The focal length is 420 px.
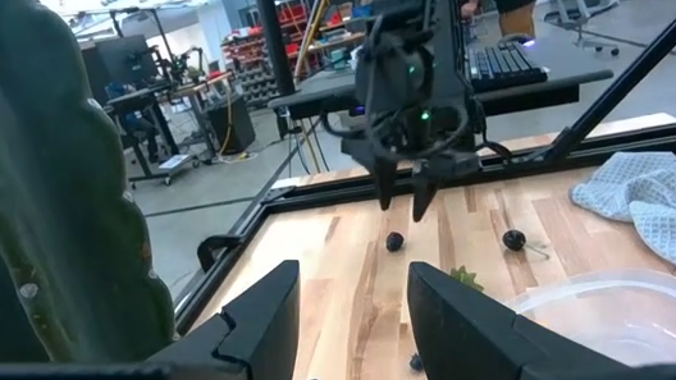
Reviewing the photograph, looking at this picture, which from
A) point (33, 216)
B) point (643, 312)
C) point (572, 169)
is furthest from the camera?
point (572, 169)

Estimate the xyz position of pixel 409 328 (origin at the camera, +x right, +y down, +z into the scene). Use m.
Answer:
(0.097, 0.190, 0.566)

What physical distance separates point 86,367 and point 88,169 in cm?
16.1

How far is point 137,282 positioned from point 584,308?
1.582 feet

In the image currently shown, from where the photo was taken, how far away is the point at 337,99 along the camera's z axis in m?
1.372

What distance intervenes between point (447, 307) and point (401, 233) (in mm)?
747

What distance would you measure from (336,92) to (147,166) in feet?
14.894

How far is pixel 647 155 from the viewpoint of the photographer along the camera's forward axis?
2.649 ft

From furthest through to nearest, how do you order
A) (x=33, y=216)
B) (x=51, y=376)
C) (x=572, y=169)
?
(x=572, y=169) → (x=33, y=216) → (x=51, y=376)

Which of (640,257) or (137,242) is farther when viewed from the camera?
(640,257)

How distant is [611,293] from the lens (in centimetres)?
47.8

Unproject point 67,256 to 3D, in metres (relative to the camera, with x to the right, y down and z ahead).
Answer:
(-0.115, 0.028, 0.168)

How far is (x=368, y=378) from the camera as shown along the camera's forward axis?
0.499 meters

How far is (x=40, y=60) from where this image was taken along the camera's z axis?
157 mm

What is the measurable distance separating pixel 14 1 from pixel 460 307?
0.189m

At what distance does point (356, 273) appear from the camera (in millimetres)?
723

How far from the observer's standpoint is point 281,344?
76 millimetres

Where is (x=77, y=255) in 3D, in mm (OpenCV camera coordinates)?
(-113, 28, 171)

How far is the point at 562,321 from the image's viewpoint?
1.550ft

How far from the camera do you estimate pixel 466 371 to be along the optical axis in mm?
73

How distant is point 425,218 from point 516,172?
24.5 cm

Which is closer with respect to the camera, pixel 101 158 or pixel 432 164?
pixel 101 158
